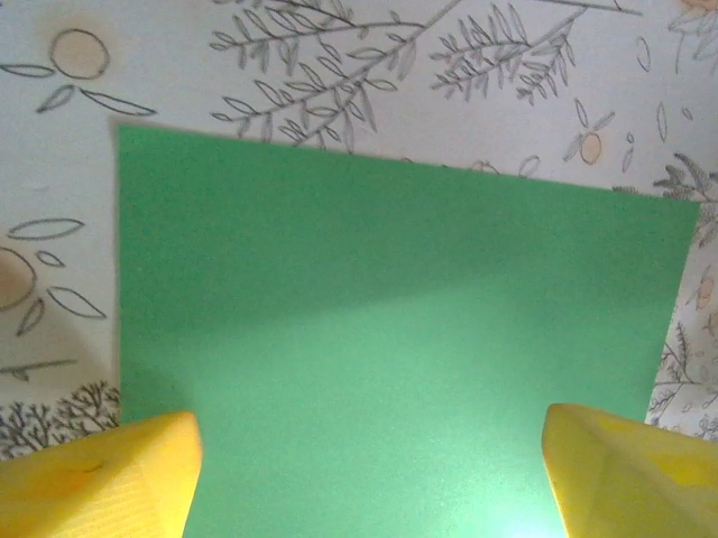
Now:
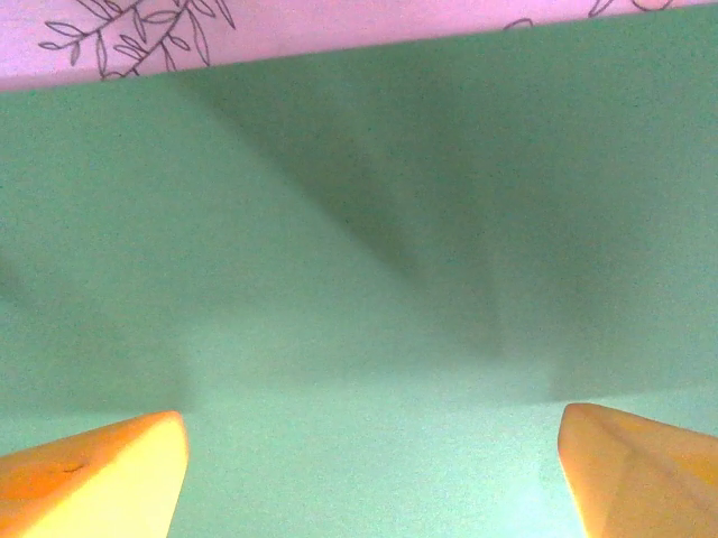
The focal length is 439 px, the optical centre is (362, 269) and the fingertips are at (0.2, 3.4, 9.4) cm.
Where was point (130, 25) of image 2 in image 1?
[297, 113]
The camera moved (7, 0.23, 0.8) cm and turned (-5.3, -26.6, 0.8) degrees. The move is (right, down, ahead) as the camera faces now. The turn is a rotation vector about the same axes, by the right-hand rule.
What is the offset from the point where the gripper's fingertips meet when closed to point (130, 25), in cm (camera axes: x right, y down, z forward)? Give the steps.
In image 1: (297, 113)
Lens distortion: small
Without the rotation = (297, 113) rotated by (5.3, 26.6, -0.8) degrees = (505, 57)
Disparity in x = 505 - 130 = 375 px
Pixels from centre = 505 - 362 = 143 px
Depth = (focal length · move right - pixels from centre · move ahead) / disparity = (439 · 7 - 143 · 0.8) / 375 = (3073 - 114.4) / 375 = 2958.6 / 375 = 7.9 cm
Right of the camera = (x - centre x) · depth / focal length = (130 - 362) · 7.9 / 439 = -4.2 cm
Down from the camera = (y - centre y) · depth / focal length = (25 - 269) · 7.9 / 439 = -4.4 cm
Offset = (right, down, depth) - fingertips = (-4.2, -4.4, 7.9) - (0.2, 3.4, 9.4) = (-4.4, -7.8, -1.5) cm
Between the fingers? no
